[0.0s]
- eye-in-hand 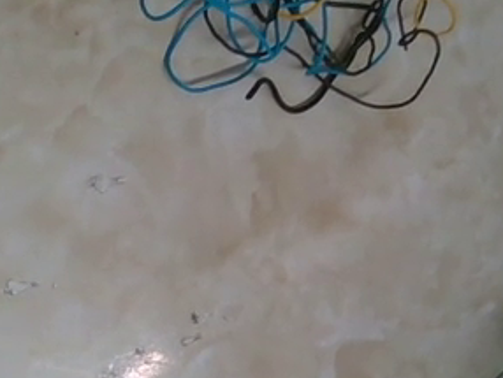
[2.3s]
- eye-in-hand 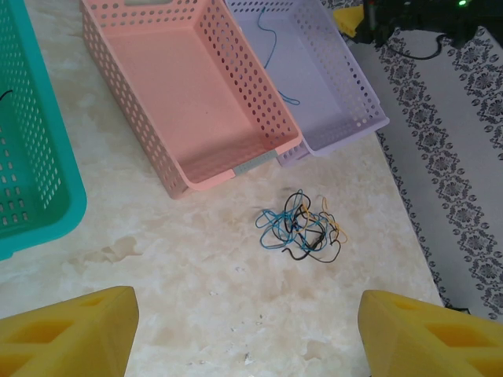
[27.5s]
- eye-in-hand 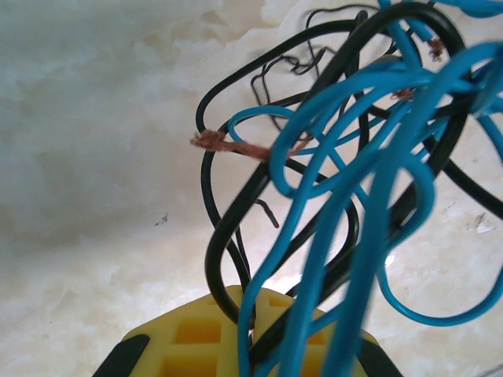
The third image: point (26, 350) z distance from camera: 0.166 m.
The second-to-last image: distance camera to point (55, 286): 0.327 m.
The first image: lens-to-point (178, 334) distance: 0.289 m.
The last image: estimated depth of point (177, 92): 0.176 m.
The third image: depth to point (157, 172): 0.175 m.
